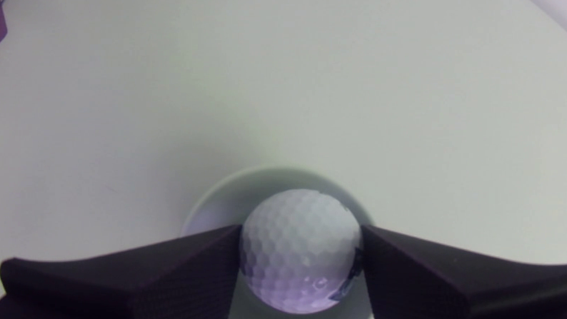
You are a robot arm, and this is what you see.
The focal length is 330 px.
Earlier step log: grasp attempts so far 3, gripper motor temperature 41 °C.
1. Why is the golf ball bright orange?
It isn't orange; the golf ball is white.
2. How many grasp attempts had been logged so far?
3 attempts
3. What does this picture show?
It shows a white golf ball between two dark gripper fingers, above a pale round object on a light surface.
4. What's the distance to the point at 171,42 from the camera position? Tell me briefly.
Somewhere near 0.288 metres.
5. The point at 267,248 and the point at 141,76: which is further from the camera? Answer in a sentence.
I think the point at 141,76.
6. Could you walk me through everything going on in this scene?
A dimpled white golf ball sits between two dark gripper fingers, over a pale round object that looks like a cup or bowl. The surface around it is plain and whitish. A bit of something purple peeks in at the upper left corner.
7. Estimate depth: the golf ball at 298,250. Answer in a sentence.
The camera is 0.120 metres from the golf ball at 298,250.
